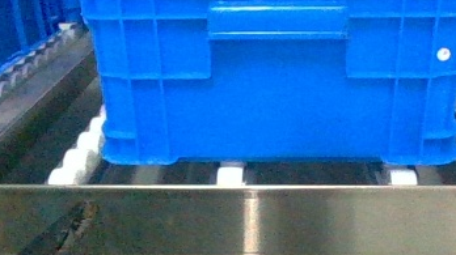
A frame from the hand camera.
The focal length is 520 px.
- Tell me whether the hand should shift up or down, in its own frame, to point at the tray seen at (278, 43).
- Down
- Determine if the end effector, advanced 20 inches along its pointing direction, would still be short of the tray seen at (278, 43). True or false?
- False
